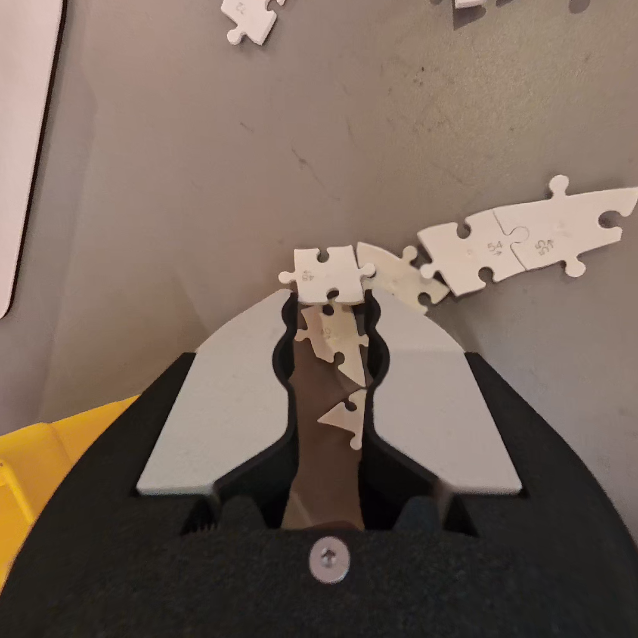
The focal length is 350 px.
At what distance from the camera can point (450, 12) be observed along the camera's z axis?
11.9 centimetres

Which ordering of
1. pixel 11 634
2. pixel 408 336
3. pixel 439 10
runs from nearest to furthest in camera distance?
1. pixel 11 634
2. pixel 408 336
3. pixel 439 10

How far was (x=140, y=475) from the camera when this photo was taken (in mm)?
66

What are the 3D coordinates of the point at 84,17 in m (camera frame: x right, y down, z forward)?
(-0.116, -0.150, 0.180)

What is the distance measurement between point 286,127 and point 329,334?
0.300 feet

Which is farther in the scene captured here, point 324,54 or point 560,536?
point 324,54

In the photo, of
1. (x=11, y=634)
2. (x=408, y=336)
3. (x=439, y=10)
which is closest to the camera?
(x=11, y=634)

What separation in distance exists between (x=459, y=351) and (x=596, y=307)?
66mm

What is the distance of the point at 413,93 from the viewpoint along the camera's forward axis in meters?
0.128

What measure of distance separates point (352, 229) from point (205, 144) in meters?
0.083

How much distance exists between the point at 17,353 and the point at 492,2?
32.4 centimetres

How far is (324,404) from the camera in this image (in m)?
0.165

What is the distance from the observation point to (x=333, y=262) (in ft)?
0.468

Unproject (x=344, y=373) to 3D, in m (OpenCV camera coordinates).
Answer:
(0.013, 0.025, 0.156)

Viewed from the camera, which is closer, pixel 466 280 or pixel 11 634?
pixel 11 634

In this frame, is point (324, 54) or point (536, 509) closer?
point (536, 509)

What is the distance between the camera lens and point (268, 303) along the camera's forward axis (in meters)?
0.116

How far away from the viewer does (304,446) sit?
0.173 meters

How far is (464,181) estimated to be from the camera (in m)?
0.127

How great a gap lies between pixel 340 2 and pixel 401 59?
33 millimetres

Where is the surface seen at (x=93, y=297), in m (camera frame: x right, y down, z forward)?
(-0.132, -0.012, 0.212)

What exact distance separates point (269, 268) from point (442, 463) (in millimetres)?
121

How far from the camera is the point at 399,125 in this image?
0.433 feet
